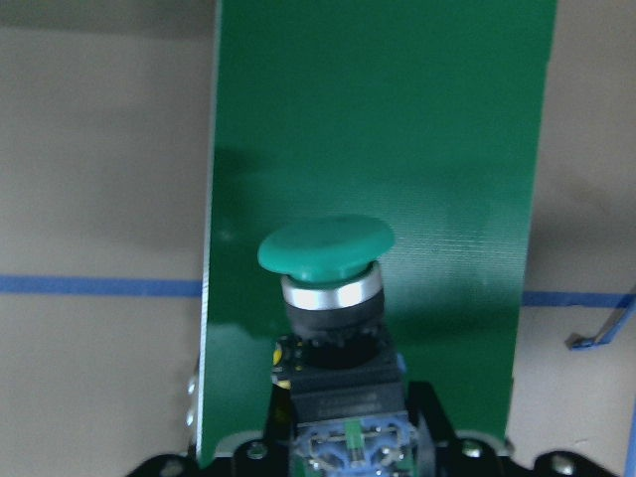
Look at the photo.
<question>Find the real distance, not the image one, between the spot at pixel (595, 115) and the spot at pixel (193, 118). Tell me briefly.</question>
<answer>25.2 cm</answer>
<question>What distance is there between the spot at pixel (583, 34) and the spot at pixel (481, 83)? Answer in a sentence.</question>
<answer>They're about 13.9 cm apart.</answer>
<question>What's the camera depth reading for the spot at pixel (473, 156)? Tell me briefly.</question>
<answer>Roughly 20.9 cm.</answer>
<question>Looking at this photo, is the spot at pixel (595, 115) or the spot at pixel (497, 261) farther from where the picture was taken? Tell me briefly.</question>
<answer>The spot at pixel (595, 115), I'd say.</answer>
